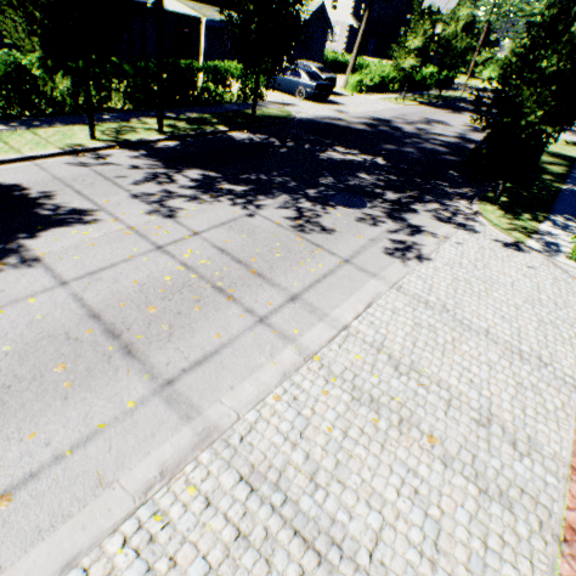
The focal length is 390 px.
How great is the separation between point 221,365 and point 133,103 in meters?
13.0

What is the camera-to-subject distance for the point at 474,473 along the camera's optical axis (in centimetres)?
476

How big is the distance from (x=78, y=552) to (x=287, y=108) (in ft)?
63.6

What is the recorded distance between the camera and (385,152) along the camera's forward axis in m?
15.5

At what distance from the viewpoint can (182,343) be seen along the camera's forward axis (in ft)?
18.4

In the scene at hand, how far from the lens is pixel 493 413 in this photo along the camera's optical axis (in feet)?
18.0

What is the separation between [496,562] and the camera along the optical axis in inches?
161

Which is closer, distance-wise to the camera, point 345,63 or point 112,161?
point 112,161

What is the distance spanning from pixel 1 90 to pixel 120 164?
4733mm

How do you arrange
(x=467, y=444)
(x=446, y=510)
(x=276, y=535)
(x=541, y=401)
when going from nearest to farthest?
1. (x=276, y=535)
2. (x=446, y=510)
3. (x=467, y=444)
4. (x=541, y=401)

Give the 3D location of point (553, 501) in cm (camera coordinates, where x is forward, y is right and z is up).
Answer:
(468, 301, -238)

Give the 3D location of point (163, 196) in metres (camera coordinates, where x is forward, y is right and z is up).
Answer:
(9.24, -3.02, 2.26)

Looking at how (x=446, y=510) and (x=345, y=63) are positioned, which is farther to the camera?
(x=345, y=63)

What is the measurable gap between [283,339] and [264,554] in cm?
275

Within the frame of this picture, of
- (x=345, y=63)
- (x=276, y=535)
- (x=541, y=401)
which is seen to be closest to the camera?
(x=276, y=535)

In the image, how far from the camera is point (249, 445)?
458 centimetres

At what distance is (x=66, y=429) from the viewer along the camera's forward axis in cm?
441

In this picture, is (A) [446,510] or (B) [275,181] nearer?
(A) [446,510]

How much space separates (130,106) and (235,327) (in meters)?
13.5

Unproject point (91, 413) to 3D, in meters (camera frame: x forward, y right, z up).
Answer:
(4.59, -2.23, -1.40)

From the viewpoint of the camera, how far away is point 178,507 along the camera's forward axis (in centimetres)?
397

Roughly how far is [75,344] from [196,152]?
8490 millimetres

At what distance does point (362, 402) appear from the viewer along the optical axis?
17.3 ft
